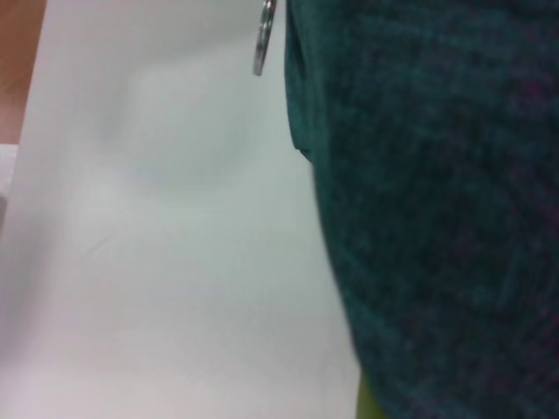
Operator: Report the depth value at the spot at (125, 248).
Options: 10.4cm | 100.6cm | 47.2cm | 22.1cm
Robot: 22.1cm
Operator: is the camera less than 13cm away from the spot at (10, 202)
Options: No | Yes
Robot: No
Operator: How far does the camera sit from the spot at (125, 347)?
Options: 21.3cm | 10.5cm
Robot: 21.3cm
